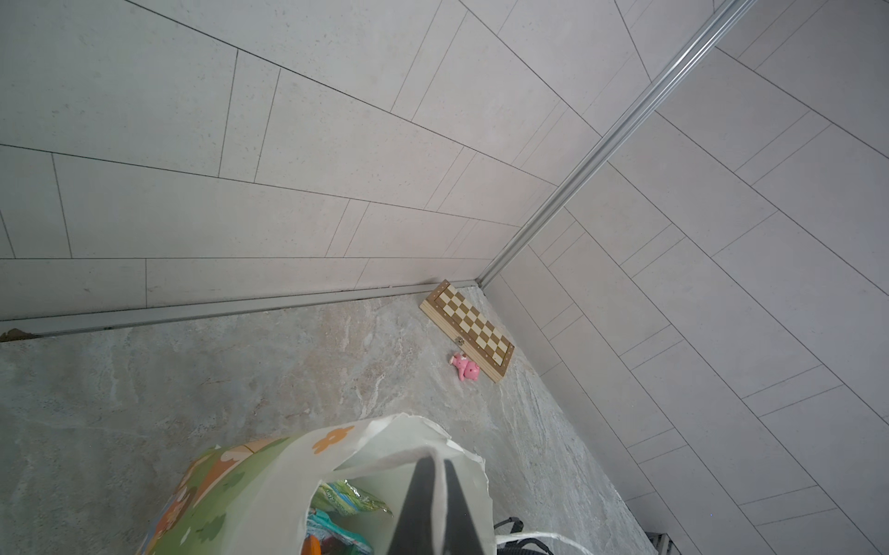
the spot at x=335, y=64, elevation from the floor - 346 mm.
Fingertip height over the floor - 359 mm.
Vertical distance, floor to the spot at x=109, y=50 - 288 mm.
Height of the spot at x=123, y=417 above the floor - 0 mm.
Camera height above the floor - 445 mm.
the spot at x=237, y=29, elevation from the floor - 338 mm.
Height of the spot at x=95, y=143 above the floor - 208 mm.
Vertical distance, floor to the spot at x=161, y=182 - 179 mm.
